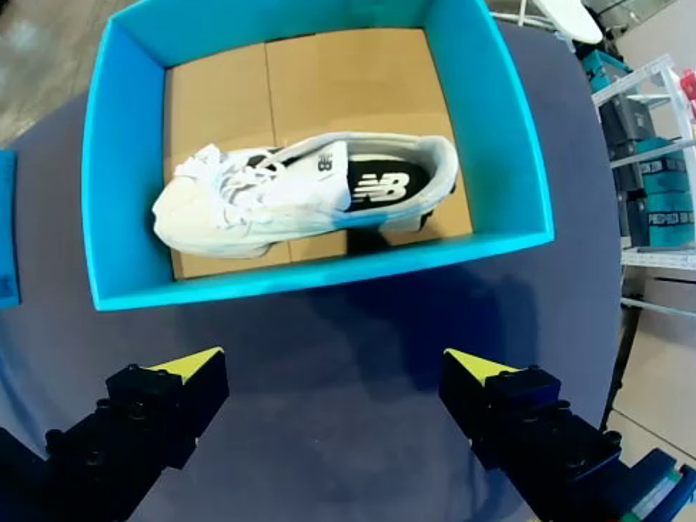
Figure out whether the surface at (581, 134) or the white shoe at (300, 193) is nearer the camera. The white shoe at (300, 193).
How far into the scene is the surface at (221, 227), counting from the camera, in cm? 23.4 centimetres.
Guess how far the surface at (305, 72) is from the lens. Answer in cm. 30.7 centimetres.
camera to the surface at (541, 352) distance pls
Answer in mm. 352 millimetres.
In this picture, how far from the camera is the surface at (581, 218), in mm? 345 millimetres.
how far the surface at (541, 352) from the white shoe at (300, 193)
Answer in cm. 38.8 centimetres.
